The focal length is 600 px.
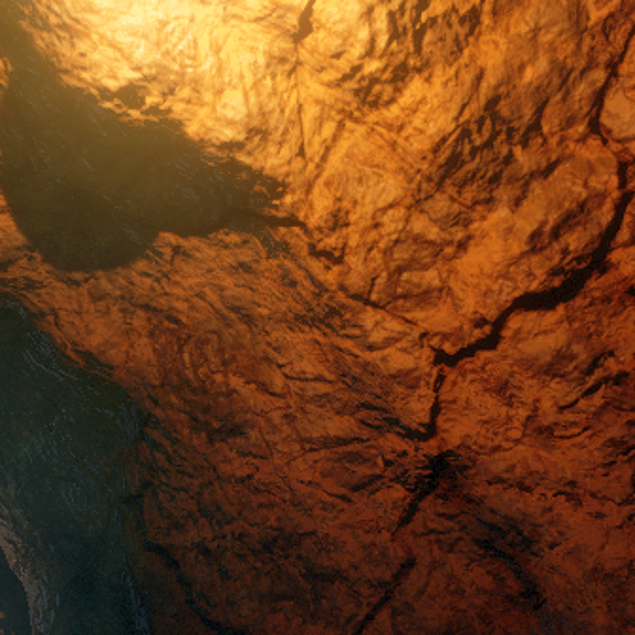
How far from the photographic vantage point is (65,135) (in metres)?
4.07

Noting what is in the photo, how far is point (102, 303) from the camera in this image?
521 cm

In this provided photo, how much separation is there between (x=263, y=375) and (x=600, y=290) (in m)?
2.50

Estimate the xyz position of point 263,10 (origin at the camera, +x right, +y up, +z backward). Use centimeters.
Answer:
(-32, 166, -375)

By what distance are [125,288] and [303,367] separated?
1.71 m

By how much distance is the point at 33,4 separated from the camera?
349cm

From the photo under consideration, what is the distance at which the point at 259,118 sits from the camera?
3951 millimetres

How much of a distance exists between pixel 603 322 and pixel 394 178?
158 centimetres

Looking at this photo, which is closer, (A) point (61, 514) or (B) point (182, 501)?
(B) point (182, 501)

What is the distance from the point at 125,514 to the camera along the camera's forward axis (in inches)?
226

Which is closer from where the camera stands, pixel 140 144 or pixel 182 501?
pixel 140 144

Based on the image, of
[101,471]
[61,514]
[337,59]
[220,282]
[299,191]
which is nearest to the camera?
[337,59]

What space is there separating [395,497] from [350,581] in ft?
2.41

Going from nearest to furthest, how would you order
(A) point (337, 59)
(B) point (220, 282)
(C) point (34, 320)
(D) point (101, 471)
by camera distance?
(A) point (337, 59), (B) point (220, 282), (C) point (34, 320), (D) point (101, 471)

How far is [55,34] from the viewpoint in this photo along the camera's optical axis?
3560mm

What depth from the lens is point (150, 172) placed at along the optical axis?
440cm

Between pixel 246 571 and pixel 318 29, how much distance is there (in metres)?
3.89

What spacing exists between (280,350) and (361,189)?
1354 millimetres

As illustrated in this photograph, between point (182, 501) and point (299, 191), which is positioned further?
point (182, 501)

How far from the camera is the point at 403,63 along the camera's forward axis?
12.2ft

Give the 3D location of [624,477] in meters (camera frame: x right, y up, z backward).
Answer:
(1.72, -0.92, -3.40)

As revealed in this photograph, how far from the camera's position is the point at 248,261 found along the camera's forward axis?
472 centimetres

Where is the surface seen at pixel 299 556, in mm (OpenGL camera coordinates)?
(-148, -1965, -4680)
